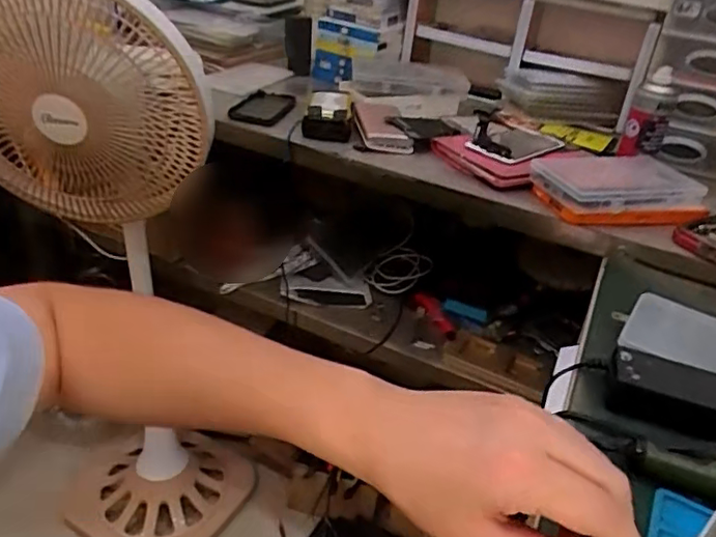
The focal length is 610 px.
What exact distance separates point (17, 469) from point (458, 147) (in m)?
1.060

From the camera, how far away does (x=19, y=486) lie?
46.64 inches

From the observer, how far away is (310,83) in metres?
1.013

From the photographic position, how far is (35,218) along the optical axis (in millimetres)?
1107

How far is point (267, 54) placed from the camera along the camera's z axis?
1.094m

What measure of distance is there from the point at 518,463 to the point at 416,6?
2.899ft

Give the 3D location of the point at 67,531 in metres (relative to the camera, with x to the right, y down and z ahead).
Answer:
(-0.512, 0.463, 1.110)

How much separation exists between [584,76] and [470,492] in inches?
32.56

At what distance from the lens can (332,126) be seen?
0.804 metres

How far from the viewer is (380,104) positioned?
2.926 feet

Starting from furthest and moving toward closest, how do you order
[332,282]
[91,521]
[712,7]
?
1. [91,521]
2. [332,282]
3. [712,7]

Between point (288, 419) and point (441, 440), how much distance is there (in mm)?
84

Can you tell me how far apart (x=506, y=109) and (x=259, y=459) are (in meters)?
0.858

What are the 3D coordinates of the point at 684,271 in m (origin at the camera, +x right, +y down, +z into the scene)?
(0.351, 0.003, 0.643)

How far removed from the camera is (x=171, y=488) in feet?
3.887

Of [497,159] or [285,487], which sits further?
[285,487]

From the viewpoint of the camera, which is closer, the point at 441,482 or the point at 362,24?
the point at 441,482

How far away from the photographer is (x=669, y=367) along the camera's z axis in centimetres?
47.3

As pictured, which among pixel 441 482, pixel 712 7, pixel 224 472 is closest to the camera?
pixel 441 482

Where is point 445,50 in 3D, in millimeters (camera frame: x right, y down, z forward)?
(149, -374, 1027)

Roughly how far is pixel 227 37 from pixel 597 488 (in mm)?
1029

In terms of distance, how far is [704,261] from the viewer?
0.624 meters

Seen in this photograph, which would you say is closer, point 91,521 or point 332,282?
point 332,282
